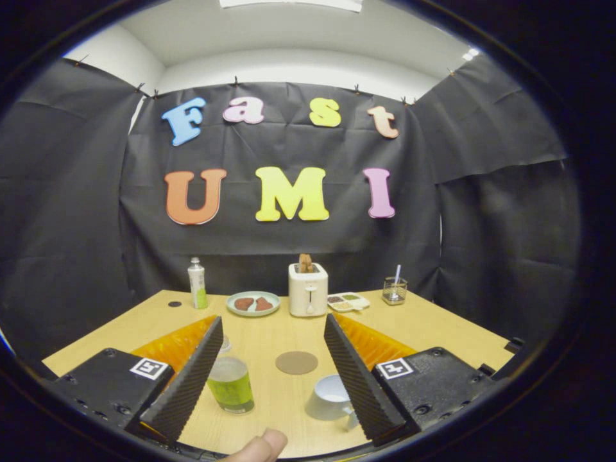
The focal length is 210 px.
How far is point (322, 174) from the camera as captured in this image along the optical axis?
3.298 feet

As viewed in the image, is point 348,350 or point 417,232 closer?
point 348,350

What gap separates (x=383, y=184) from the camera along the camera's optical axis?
106.1 centimetres

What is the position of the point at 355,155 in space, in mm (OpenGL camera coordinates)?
(270, 469, -1046)

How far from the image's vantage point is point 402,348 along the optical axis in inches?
3.54

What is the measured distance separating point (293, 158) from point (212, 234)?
1.910ft

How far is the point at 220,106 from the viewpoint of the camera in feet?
2.996

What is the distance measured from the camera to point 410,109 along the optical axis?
116.0 cm

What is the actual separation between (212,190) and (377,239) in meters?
0.864

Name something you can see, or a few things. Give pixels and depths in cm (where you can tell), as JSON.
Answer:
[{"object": "small compartment tray", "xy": [348, 301], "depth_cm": 74.7}, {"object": "white cup", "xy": [330, 398]}, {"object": "wooden table", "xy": [438, 327], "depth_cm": 46.5}, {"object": "round brown coaster", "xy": [296, 362], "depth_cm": 37.6}, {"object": "white toaster", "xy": [308, 289], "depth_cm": 62.6}, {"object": "straw", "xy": [398, 273], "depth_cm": 79.4}]

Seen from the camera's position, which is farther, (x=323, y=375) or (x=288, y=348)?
(x=288, y=348)

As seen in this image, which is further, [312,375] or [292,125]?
[292,125]

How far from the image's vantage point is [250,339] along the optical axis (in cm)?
46.8

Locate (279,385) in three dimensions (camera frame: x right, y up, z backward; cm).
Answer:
(-3.9, -34.7, -28.8)

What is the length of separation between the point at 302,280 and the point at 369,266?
1.697ft

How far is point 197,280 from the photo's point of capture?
0.626 metres

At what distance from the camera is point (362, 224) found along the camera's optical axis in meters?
1.020

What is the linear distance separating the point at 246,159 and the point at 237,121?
0.286m
